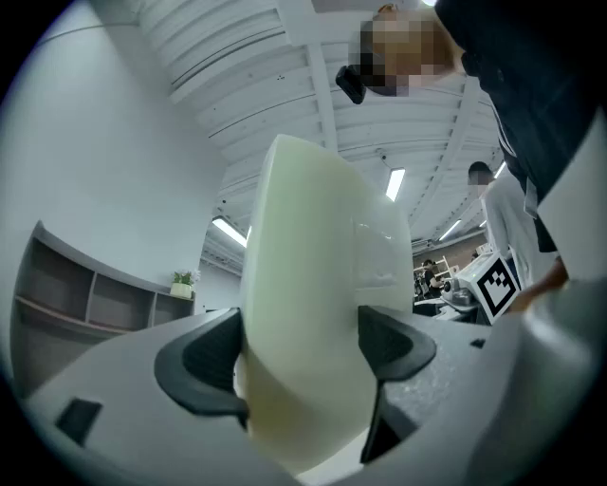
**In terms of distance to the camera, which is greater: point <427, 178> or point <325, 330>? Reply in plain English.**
Point <427, 178> is further away.

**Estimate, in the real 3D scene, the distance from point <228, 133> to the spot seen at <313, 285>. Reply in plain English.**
Somewhere around 1.84 m.

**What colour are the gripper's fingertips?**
Black

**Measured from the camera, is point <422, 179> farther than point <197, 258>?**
yes

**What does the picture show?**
A gripper holds a pale, smooth object in a white room with shelves, a small potted plant and several people in the background.

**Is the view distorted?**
Yes, it has strong fisheye distortion with dark corners.

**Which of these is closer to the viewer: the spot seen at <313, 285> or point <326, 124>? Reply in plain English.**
The spot seen at <313, 285> sits closer.

